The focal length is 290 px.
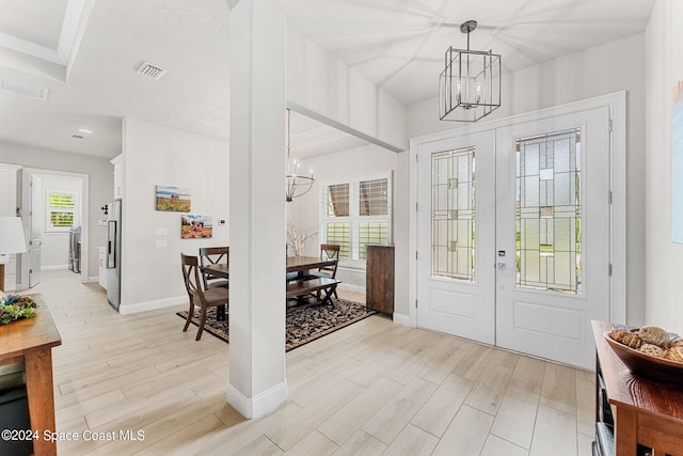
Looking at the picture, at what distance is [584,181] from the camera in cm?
262

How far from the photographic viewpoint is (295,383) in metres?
2.36

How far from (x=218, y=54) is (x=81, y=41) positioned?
1124 millimetres

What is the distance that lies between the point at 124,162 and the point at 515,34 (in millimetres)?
5046

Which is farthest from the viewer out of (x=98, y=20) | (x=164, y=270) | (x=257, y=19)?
(x=164, y=270)

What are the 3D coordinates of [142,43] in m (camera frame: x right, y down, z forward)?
(-1.79, -1.66, 2.56)

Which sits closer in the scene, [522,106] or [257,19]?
[257,19]

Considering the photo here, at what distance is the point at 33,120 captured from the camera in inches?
171

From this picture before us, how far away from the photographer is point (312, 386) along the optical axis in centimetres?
234

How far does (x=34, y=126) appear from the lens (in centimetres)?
462

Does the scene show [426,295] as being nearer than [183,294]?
Yes

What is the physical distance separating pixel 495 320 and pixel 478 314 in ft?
0.58

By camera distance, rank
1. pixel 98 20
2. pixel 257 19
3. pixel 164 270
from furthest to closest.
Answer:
pixel 164 270 > pixel 98 20 > pixel 257 19

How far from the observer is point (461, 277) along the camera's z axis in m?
3.34

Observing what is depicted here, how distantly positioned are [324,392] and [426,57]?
3170 millimetres

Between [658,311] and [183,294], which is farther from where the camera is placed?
[183,294]

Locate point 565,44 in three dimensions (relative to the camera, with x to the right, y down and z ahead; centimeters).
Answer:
(202, -166, 258)

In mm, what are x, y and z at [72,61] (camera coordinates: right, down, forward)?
(-2745, -1696, 2904)

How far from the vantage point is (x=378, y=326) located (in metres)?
3.75

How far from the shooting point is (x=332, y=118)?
2.75 meters

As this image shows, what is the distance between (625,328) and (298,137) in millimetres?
5305

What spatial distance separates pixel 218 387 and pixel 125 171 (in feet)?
11.6

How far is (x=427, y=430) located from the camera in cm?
185
